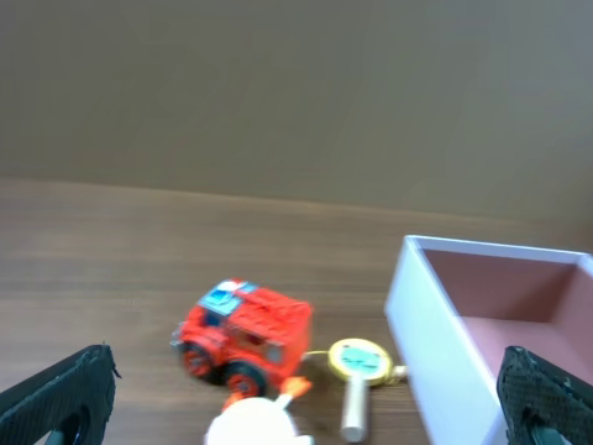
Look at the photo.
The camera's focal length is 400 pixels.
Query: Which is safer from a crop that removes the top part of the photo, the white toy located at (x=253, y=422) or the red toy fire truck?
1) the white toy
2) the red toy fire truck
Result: 1
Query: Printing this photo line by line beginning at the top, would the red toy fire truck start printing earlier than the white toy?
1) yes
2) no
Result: 1
